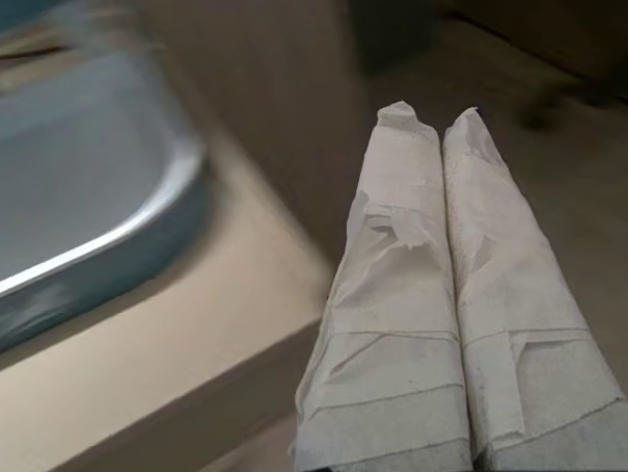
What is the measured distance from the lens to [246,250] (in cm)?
59.0

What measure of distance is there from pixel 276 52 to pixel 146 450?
799 mm

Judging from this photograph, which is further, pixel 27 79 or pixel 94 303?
pixel 27 79

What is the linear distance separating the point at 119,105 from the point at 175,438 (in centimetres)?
43.5

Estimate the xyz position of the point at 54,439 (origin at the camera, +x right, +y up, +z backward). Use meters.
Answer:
(-0.177, -0.139, -0.496)

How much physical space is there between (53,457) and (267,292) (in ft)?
0.60

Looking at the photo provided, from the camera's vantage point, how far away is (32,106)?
80.0 cm

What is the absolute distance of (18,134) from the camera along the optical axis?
80.1 cm

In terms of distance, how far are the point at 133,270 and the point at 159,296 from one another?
3.0cm

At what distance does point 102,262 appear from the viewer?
556 mm

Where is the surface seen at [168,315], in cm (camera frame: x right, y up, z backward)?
(-11.3, -6.2, -55.6)

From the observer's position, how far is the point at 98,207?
26.60 inches

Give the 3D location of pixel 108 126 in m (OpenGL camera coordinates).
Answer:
(-0.228, 0.124, -0.779)

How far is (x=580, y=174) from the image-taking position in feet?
6.25

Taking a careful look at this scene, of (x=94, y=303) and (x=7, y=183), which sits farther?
(x=7, y=183)

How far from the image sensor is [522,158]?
6.513ft

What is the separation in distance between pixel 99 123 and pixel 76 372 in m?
0.35

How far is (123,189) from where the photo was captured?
0.69m

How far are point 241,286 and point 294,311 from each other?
0.06 metres

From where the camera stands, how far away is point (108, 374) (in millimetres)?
525
